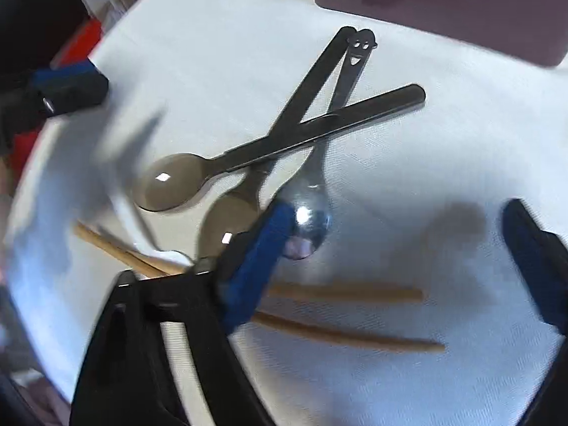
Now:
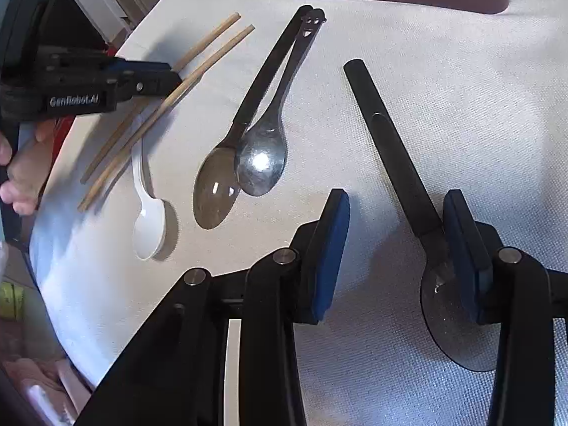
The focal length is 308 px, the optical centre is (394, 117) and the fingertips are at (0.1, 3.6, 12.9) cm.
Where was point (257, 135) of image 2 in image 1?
[298, 191]
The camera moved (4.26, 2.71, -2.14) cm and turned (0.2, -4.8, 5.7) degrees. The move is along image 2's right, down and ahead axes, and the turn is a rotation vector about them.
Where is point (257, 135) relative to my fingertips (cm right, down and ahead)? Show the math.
Match in image 1: (298, 191)
Lens distortion: too large to triangulate
Depth ≈ 15.0 cm
Right of the camera ≈ -7.2 cm
Down from the camera ≈ 0.9 cm
Offset = (right, down, depth) - fingertips = (-7.2, 0.9, 15.0) - (0.1, 3.6, 12.9) = (-7.3, -2.7, 2.1) cm
Between the fingers? no
